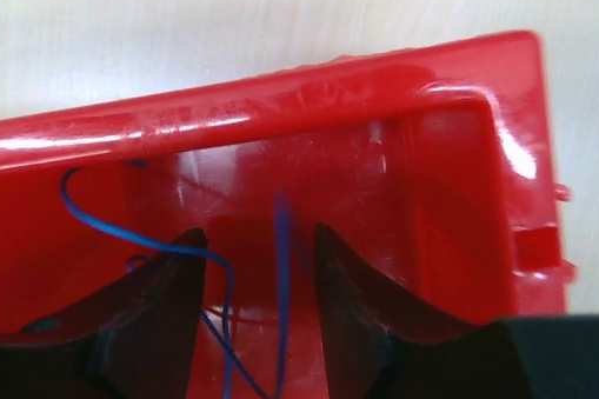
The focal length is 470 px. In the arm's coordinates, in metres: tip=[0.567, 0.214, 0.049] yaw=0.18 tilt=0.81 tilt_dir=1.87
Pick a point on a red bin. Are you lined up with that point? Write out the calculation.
Red bin: pixel (251, 114)
Spot straight below the gripper: (264, 229)
Error right in the image ~ 0.009 m (as if seen from straight overhead; perspective puts the point's pixel left of the landing spot)
Error up in the image ~ 0.035 m
Image right, in the arm's axes = (cos(yaw), sin(yaw)) = (cos(0.18), sin(0.18)) = (0.984, 0.179)
Image up, in the arm's axes = (-sin(yaw), cos(yaw)) = (-0.179, 0.984)
Move = error right * image right + error up * image up = 0.009 * (0.984, 0.179) + 0.035 * (-0.179, 0.984) = (0.003, 0.036) m
New position = tip + move = (0.567, 0.214) + (0.003, 0.036) = (0.570, 0.250) m
Length of the move = sqrt(0.003**2 + 0.036**2) = 0.036 m
Lined up (within 0.02 m)? 0.036 >= 0.02, so no
